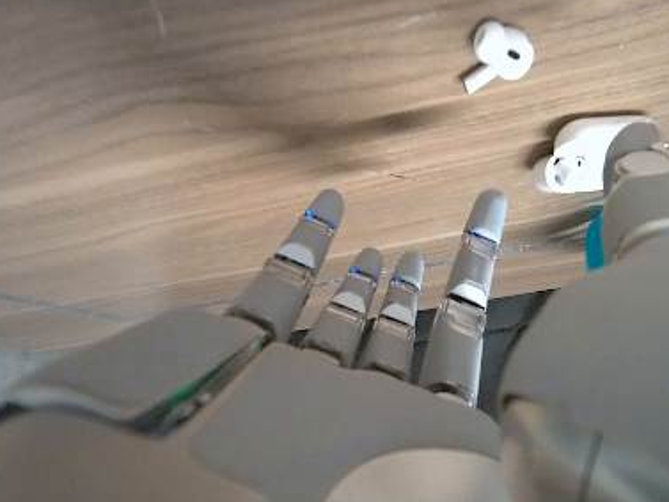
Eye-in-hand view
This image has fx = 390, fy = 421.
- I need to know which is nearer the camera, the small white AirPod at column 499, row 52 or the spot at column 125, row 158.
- The small white AirPod at column 499, row 52.
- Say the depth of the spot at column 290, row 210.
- 28.3 centimeters.
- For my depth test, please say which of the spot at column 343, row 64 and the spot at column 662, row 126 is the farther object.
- The spot at column 662, row 126.
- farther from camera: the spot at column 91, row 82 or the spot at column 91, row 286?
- The spot at column 91, row 286.
